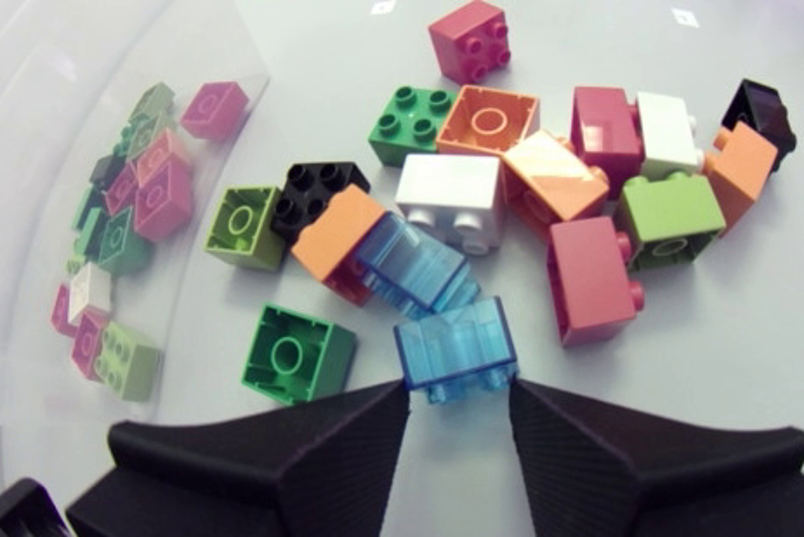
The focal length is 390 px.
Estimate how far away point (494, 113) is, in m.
0.14
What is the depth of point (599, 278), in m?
0.10
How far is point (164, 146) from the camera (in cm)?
14.2
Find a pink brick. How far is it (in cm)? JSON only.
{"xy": [467, 33], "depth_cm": 14.7}
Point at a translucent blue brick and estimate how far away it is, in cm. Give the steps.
Location: (457, 350)
Opposite edges: (405, 369), (510, 339)
Span in the image = √((510 − 405)² + (369 − 339)²) = 109 px
Real span ≈ 3.0 cm
Distance = focal length × real span ÷ span in the image = 390 × 3.0 ÷ 109 = 10.7 cm
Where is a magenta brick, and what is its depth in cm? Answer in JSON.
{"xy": [214, 113], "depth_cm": 17.1}
